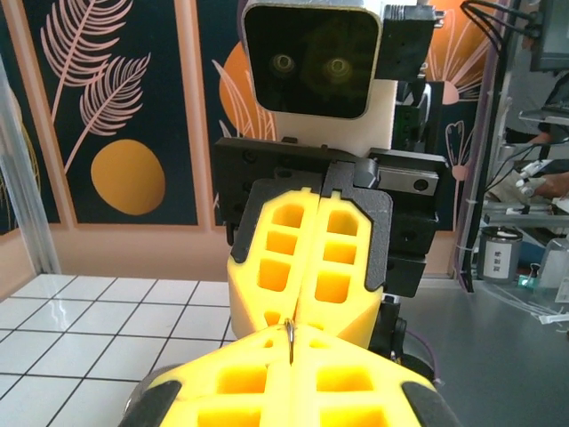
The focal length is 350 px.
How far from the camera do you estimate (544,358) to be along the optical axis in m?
0.58

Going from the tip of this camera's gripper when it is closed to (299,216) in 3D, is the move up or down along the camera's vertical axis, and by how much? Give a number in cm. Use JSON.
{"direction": "up", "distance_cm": 3.4}

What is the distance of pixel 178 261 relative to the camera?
2.867 ft

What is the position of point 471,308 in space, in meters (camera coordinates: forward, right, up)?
(0.708, 0.383, -0.188)

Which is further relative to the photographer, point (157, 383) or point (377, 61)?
point (377, 61)

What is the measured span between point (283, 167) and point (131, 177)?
0.75 metres

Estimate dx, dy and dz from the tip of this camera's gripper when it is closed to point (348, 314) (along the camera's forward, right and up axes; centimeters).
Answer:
(1.1, 1.8, 0.5)

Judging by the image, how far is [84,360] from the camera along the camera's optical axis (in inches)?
22.96

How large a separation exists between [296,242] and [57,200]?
0.91 metres

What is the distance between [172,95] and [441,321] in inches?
27.81

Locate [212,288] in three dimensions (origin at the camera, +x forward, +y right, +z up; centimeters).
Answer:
(78.6, -15.6, -16.3)

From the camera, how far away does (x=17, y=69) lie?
2.422 ft

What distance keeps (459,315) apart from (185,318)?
1.764ft

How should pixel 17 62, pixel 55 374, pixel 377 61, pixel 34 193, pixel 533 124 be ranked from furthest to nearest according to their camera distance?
pixel 34 193 → pixel 17 62 → pixel 533 124 → pixel 55 374 → pixel 377 61

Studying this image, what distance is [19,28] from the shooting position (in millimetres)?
708

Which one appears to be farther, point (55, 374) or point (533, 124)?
point (533, 124)

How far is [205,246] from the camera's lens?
33.69 inches

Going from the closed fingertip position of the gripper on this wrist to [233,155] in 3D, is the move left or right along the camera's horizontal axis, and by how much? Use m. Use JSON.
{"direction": "left", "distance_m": 0.023}

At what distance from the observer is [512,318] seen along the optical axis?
0.67 m

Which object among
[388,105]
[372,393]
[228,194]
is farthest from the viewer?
[228,194]

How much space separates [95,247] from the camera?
882 mm

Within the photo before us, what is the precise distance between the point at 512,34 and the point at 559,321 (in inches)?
21.08

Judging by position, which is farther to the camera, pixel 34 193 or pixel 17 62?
pixel 34 193

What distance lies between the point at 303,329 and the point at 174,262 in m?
0.84

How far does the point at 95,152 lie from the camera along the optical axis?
2.611 feet

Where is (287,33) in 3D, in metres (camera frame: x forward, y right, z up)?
(0.114, 0.002, 0.059)

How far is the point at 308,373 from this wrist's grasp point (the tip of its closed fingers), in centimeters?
2.7
